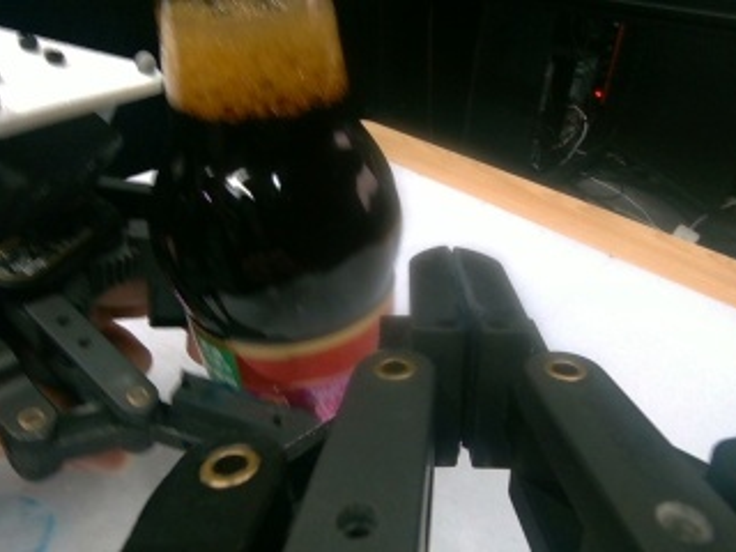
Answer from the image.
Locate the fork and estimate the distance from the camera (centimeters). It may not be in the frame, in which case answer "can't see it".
can't see it
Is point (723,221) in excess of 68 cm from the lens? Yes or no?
yes
